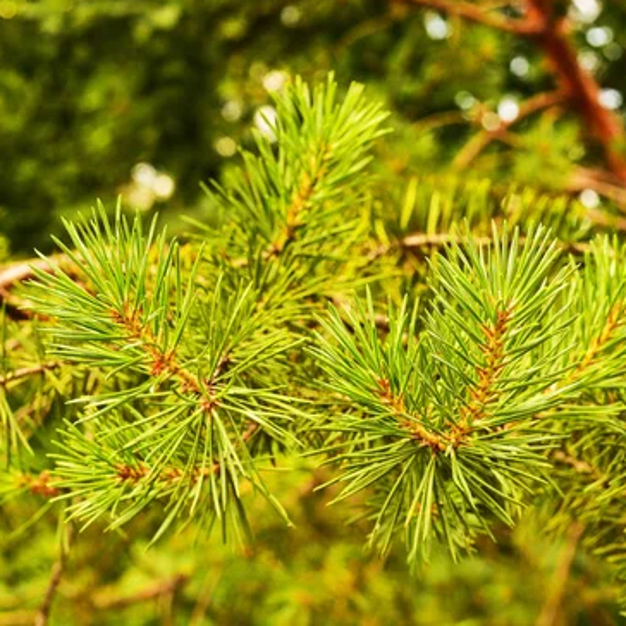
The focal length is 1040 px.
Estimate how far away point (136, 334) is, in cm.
44.7
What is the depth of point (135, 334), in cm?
44.7
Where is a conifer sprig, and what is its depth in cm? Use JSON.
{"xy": [159, 379], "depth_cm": 44.3}
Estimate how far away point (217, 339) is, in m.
0.457
